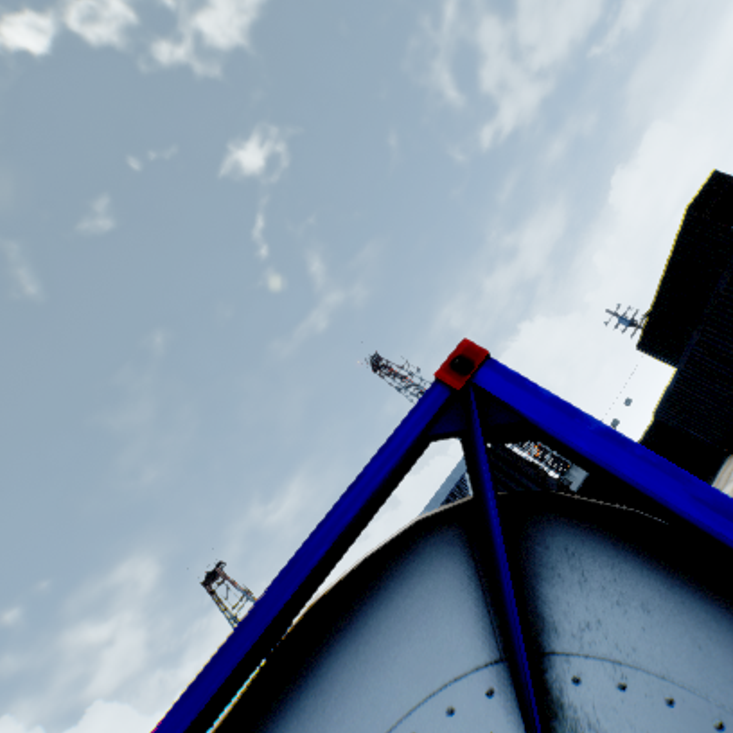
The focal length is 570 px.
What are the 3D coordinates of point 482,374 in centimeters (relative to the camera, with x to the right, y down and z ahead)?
(49, 3, 236)

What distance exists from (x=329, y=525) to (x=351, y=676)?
0.51 meters

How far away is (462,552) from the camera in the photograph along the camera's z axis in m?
2.24

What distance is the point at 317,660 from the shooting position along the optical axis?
2.19m

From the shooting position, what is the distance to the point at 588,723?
1798 millimetres

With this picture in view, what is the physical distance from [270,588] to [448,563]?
0.66 m

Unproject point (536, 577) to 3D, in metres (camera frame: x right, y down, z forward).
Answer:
(0.62, 0.76, 2.11)

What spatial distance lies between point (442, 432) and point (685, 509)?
90cm

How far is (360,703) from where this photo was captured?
203 cm

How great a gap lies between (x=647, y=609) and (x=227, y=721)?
155 cm

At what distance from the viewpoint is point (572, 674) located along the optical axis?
189 centimetres

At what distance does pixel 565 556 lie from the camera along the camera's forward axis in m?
2.14

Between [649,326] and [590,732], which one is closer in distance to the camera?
[590,732]

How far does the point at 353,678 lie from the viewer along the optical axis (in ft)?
6.87

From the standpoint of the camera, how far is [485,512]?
7.03 feet

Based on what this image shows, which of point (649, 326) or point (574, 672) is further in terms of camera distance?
point (649, 326)

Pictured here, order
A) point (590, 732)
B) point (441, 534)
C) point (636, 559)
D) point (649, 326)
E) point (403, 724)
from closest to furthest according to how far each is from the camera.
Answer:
point (590, 732) → point (403, 724) → point (636, 559) → point (441, 534) → point (649, 326)

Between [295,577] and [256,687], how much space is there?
457mm

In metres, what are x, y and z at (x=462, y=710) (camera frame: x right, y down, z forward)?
(0.32, 1.09, 1.91)

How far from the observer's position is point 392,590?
224 centimetres

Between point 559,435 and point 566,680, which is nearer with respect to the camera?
point 566,680

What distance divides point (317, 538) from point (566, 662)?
3.08 ft

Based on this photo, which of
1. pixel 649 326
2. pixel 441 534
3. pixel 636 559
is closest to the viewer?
pixel 636 559
